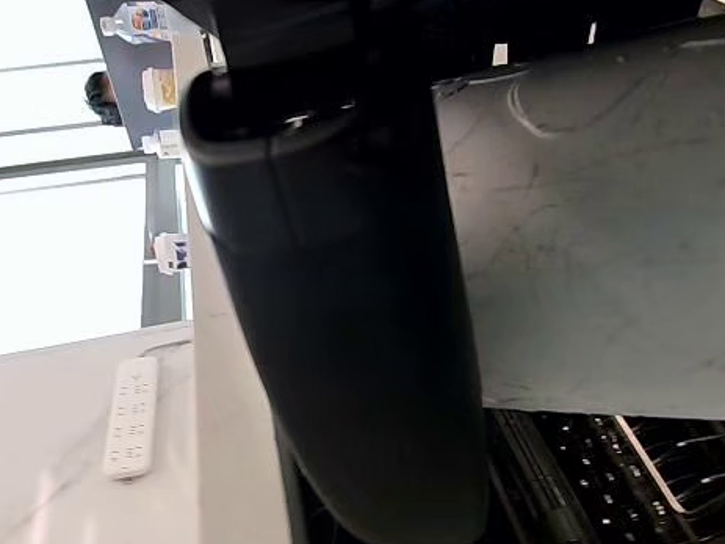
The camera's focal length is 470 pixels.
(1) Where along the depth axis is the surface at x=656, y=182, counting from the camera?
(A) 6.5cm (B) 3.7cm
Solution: A
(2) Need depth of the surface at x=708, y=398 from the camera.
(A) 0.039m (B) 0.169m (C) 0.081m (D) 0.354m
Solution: C
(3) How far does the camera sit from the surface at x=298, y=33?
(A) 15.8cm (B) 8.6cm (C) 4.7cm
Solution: C
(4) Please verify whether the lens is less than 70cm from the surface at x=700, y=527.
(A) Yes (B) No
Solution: A
